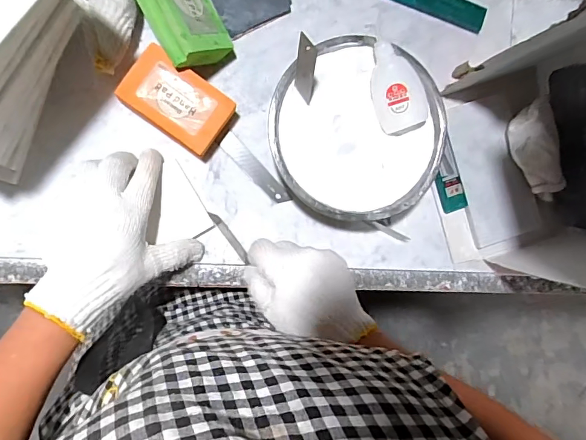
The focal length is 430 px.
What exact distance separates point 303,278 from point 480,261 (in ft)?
0.784

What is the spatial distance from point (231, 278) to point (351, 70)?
23.6 centimetres

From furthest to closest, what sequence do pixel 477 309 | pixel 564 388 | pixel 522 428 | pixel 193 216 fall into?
pixel 564 388, pixel 477 309, pixel 193 216, pixel 522 428

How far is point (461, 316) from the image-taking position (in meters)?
1.348

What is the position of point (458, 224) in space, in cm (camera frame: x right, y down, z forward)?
(17.8, 0.5, 47.3)

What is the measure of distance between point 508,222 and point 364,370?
308mm

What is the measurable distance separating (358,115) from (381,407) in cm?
27.6

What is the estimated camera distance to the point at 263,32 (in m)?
0.432

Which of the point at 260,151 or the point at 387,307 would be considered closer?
the point at 260,151

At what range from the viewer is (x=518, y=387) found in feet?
4.632

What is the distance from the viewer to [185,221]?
0.416 metres

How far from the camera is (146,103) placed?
1.260 feet

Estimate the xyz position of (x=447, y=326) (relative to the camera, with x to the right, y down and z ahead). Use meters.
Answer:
(0.477, 0.329, 1.353)

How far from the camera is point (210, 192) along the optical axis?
42.3cm

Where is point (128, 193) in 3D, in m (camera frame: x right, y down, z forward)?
(-0.141, -0.023, 0.364)

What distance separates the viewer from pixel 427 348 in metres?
1.355

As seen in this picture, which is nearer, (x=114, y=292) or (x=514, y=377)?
(x=114, y=292)

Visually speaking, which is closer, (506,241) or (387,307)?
(506,241)

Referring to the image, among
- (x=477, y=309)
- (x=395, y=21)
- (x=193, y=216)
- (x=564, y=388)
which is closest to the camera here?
(x=193, y=216)

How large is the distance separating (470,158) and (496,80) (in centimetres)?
8.4

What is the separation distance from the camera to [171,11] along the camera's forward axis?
35.9cm

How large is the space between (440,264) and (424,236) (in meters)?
0.036

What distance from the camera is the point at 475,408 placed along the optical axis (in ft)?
1.160
